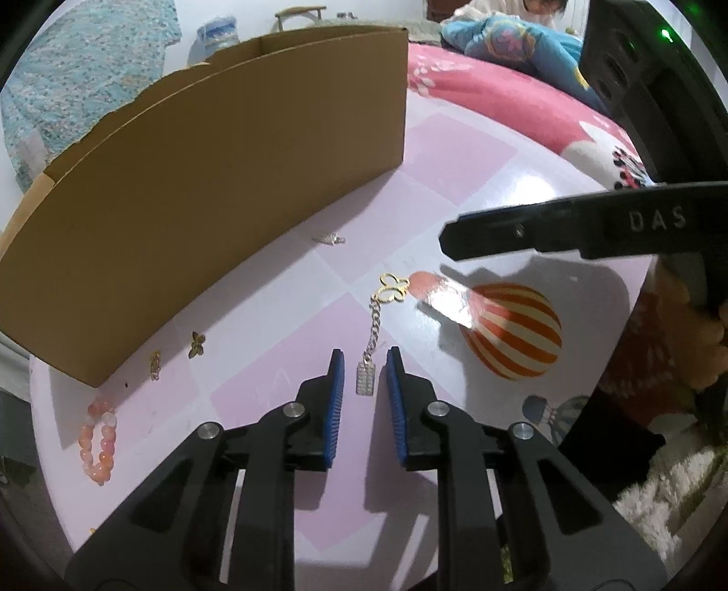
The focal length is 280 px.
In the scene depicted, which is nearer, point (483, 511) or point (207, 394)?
point (483, 511)

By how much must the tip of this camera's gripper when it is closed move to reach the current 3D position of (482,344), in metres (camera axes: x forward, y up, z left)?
(0.002, 0.006, -0.059)

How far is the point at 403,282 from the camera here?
0.506 ft

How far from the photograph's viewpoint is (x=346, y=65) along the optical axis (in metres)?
0.115

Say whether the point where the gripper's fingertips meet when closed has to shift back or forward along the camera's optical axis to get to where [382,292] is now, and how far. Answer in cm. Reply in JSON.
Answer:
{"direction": "forward", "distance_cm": 2.1}

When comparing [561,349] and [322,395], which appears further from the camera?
[561,349]

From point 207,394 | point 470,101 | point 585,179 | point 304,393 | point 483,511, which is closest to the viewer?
point 483,511

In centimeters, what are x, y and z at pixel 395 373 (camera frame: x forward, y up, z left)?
(10.0, -3.1, -1.1)

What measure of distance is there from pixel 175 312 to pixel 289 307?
0.258 feet

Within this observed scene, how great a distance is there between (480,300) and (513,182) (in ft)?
0.408

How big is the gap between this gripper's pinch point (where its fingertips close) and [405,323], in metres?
0.029

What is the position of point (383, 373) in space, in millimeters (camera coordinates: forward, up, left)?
(128, -40, -8)

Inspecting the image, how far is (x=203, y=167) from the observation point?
0.343 ft

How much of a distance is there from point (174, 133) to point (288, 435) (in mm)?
121

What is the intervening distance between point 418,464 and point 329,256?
12.9cm

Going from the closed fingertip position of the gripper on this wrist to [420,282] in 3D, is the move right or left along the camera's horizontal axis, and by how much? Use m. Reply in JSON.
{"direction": "right", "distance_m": 0.031}

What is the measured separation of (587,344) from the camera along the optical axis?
126mm

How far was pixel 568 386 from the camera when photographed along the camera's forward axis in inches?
4.54

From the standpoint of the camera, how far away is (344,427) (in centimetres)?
11.5

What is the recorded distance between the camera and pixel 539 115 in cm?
22.5

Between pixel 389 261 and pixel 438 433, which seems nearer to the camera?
pixel 438 433

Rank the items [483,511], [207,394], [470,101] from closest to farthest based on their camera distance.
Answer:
[483,511] < [207,394] < [470,101]

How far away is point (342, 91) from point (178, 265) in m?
0.133

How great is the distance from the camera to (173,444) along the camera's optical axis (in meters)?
0.105

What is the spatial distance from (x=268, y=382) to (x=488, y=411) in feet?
0.352

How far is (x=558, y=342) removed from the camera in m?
0.129

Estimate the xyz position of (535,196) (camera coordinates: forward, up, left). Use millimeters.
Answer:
(187, 75, -136)
